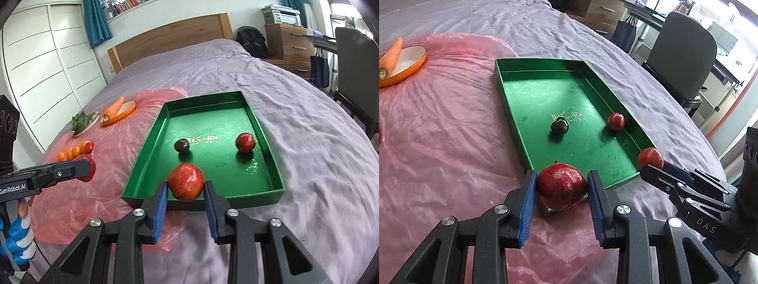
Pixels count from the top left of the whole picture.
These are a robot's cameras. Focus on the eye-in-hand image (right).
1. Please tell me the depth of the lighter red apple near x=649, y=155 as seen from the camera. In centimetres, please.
18.2
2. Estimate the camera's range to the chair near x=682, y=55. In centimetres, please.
78.7
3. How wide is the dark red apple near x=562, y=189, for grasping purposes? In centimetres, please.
3.3
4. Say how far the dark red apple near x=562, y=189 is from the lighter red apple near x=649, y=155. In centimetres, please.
12.4
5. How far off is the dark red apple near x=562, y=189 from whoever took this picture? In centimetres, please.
10.7
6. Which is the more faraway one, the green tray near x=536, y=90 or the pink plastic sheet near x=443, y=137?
green tray
